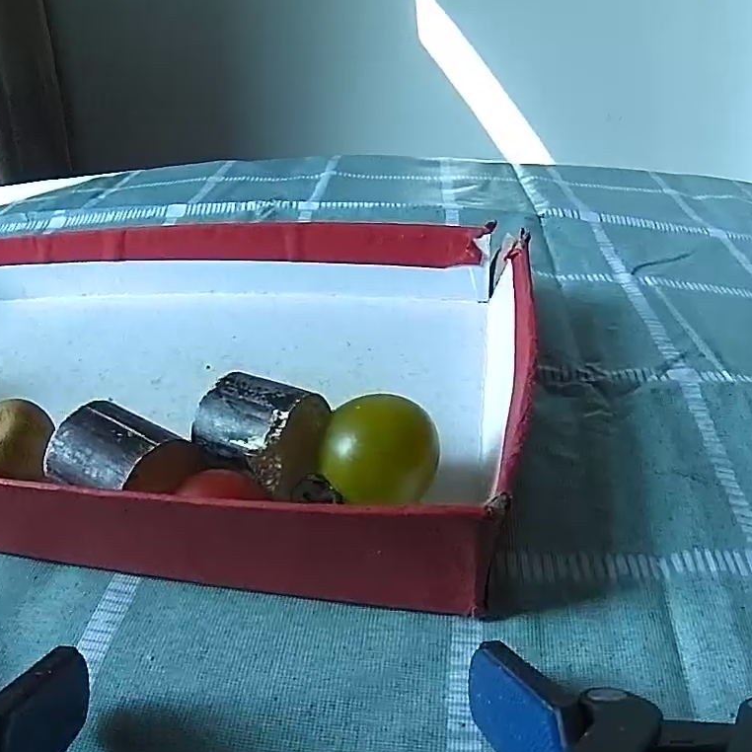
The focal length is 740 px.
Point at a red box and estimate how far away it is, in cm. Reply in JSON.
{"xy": [421, 312], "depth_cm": 30.9}
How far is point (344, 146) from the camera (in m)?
1.081
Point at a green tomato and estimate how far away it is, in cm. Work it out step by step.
Position in the image: (383, 445)
Edges: (321, 449), (438, 449)
Apparent span = 438 - 321 = 117 px
Real span: about 3.1 cm
Distance = focal length * real span / apparent span = 740 * 3.1 / 117 = 19.6 cm
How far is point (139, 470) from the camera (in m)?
0.187
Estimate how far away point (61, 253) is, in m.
0.354
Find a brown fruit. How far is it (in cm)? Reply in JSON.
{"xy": [10, 436], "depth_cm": 22.0}
